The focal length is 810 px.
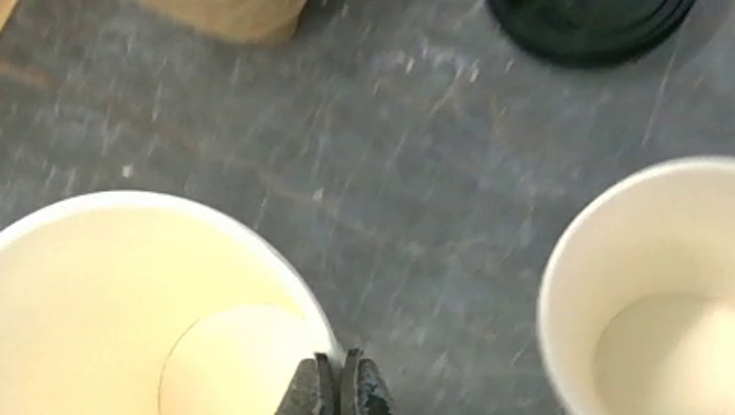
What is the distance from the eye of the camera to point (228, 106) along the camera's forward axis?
413 millimetres

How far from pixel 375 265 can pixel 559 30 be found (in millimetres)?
129

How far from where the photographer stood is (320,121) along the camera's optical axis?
395 millimetres

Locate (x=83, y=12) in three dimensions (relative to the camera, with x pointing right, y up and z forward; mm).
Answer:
(-158, 108, 461)

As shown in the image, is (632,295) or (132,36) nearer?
(632,295)

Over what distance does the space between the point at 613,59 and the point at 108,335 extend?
0.250 m

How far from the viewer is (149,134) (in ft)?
1.381

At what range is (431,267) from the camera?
35.5cm

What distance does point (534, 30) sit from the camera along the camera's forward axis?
360mm

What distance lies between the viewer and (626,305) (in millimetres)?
318

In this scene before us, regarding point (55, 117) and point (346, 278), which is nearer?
point (346, 278)

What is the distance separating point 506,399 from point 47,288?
0.212 metres

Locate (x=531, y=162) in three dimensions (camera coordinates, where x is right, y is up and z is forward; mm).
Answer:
(71, 19, 359)

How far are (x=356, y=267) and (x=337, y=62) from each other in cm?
10.5

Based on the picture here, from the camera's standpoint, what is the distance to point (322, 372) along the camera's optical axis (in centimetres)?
13.1

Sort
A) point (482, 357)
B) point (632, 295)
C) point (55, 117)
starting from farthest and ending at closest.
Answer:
point (55, 117) → point (482, 357) → point (632, 295)

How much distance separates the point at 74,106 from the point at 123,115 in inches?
1.29

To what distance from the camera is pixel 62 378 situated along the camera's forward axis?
0.590ft

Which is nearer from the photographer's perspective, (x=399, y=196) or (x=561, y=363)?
(x=561, y=363)

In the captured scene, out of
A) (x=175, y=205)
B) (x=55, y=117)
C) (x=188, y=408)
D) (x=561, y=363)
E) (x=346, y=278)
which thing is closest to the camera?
(x=175, y=205)

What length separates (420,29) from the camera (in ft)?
1.301

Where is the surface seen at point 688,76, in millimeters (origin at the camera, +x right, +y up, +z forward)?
(136, 55, 353)

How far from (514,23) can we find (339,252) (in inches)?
4.93
